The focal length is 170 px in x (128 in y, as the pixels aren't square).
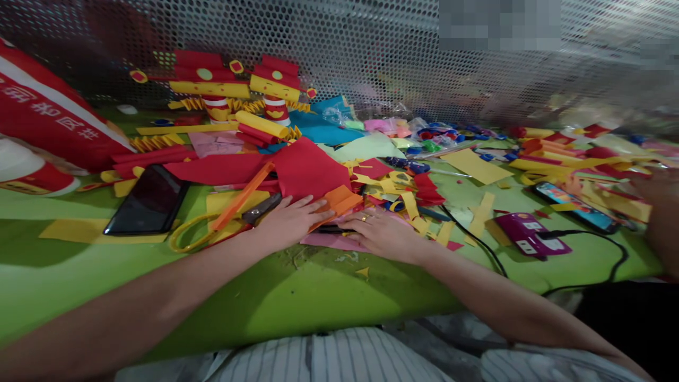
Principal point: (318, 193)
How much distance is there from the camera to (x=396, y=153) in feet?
1.39

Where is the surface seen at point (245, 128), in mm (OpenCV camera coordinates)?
(-169, -199, 384)

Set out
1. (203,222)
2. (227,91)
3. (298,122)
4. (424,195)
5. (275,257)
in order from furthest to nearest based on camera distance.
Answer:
1. (298,122)
2. (227,91)
3. (424,195)
4. (203,222)
5. (275,257)

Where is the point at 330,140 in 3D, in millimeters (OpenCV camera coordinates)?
(30, -184, 428)

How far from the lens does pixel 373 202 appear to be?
12.76 inches

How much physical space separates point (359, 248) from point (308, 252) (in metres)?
0.08

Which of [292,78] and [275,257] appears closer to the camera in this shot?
[275,257]

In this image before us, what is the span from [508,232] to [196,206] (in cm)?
57.8

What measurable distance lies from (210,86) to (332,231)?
0.46 m

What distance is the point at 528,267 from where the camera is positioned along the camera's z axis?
0.28 meters

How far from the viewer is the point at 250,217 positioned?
270mm

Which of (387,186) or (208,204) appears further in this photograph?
(387,186)

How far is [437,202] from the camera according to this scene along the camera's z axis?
31.5cm

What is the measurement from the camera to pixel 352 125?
0.44 m

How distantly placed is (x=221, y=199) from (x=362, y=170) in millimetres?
298

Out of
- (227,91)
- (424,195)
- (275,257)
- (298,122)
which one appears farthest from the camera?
(298,122)

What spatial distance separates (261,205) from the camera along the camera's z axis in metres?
0.29

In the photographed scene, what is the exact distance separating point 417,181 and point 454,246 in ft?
0.58

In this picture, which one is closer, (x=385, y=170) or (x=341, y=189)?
(x=341, y=189)

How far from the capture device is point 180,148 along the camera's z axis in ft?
1.14

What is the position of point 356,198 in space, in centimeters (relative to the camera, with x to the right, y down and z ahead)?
(7.3, 1.1, 31.8)

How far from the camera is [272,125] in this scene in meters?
0.36

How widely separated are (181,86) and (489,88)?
3.016ft
